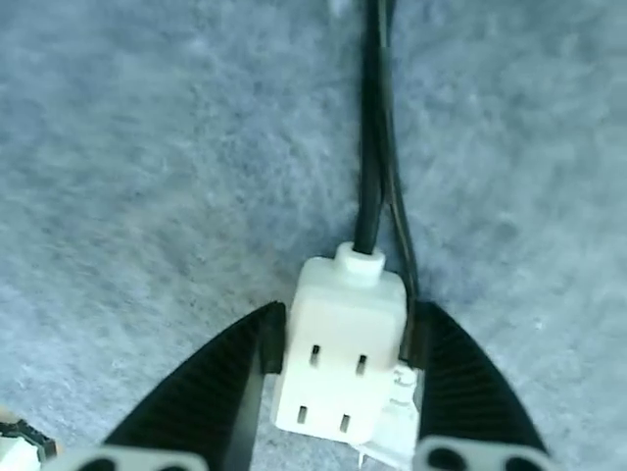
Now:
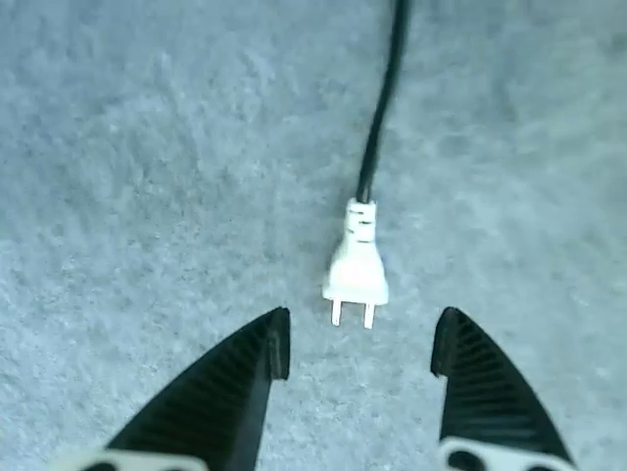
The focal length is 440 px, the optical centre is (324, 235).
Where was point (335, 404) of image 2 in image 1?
out of view
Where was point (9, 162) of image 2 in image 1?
[40, 272]
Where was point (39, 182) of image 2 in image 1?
[75, 290]
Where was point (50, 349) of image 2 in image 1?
hidden
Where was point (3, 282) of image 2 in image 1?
[63, 381]
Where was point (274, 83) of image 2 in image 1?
[323, 168]
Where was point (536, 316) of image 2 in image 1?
out of view
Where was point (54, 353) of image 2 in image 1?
hidden
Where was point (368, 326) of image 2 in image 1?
hidden
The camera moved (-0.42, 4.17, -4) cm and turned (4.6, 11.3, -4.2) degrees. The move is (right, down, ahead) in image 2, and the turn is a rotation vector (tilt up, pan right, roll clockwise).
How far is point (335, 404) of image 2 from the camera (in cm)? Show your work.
Same point in image 1: out of view, so can't triangulate
Depth ≈ 20.5 cm
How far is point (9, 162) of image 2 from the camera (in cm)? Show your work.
Same point in image 1: (40, 272)
Lens distortion: small
With the camera's turn undone = (40, 272) rotated by (-4.6, -11.3, 4.2) degrees = (-110, 289)
Disparity in y = 289 - 162 = 127 px
Pixels from centre = 289 - 235 = 54 px
Depth = (focal length × move down - pixels from centre × move ahead) / disparity = (440 × 4.17 - 54 × (-4)) / 127 = (1834.8 - (-216)) / 127 = 2050.8 / 127 = 16.1 cm
